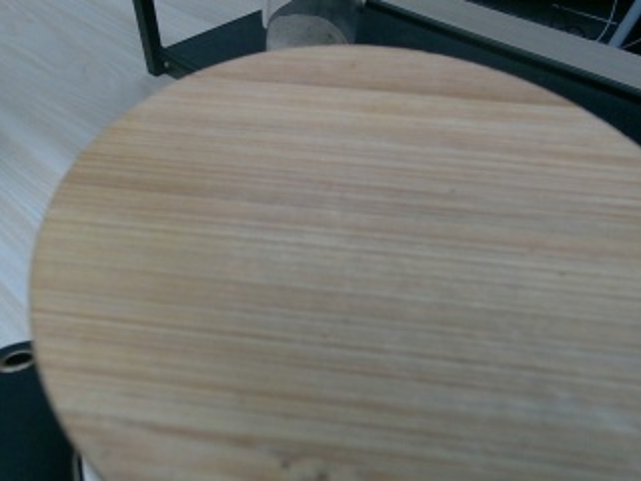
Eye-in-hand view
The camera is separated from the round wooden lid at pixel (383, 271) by 5.5 cm.
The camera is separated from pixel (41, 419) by 5.8 cm.
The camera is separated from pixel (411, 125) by 6.8 cm.
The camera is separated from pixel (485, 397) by 4.8 cm.
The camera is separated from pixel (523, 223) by 6.0 cm.
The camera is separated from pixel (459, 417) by 4.6 cm.
